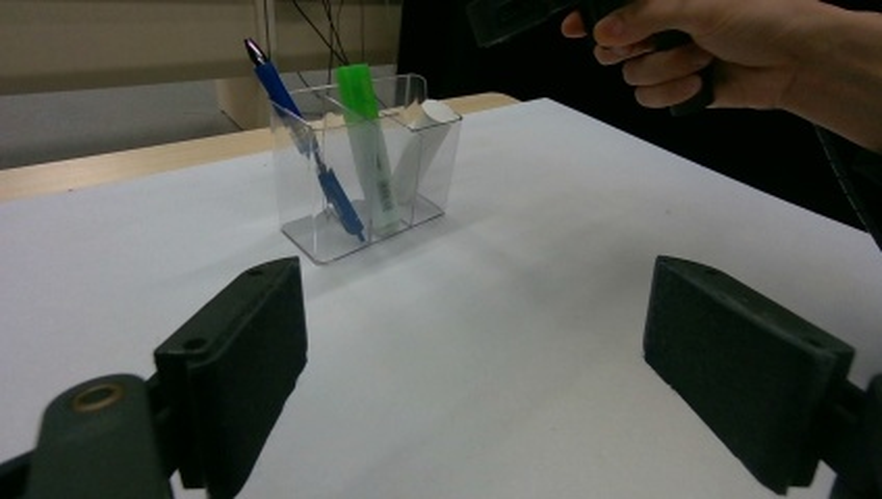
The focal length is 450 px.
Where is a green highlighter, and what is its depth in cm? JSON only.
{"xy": [354, 75], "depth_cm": 30.6}
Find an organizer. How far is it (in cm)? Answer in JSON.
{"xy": [369, 163], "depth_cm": 29.2}
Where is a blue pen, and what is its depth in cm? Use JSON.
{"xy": [265, 69], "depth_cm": 26.9}
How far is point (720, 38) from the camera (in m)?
0.26
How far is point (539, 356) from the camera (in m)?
0.27
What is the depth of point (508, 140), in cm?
54.0
